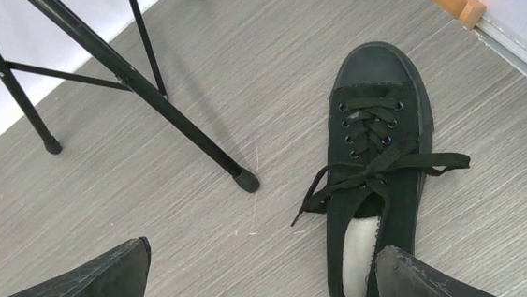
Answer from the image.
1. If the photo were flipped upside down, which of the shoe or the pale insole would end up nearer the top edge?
the pale insole
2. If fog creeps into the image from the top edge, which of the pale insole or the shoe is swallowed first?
the shoe
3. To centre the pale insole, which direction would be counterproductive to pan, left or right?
left
